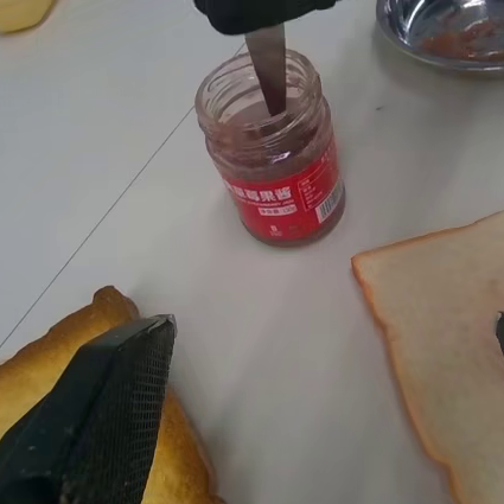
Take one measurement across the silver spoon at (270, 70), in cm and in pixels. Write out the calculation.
Real size ≈ 1.2 cm
Opposite edges: (256, 72), (286, 69)
Size in the image = √((286 − 256)² + (72 − 69)²) = 30 px
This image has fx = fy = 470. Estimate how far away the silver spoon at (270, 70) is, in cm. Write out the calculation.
Distance = focal length × real size / size in the image = 470 × 1.2 / 30 = 18.8 cm
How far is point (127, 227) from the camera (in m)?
0.29
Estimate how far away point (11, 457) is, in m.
0.06
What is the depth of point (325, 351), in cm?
21.8
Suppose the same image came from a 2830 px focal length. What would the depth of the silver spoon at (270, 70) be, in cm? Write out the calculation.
Distance = focal length × real size / size in the image = 2830 × 1.2 / 30 = 113.2 cm
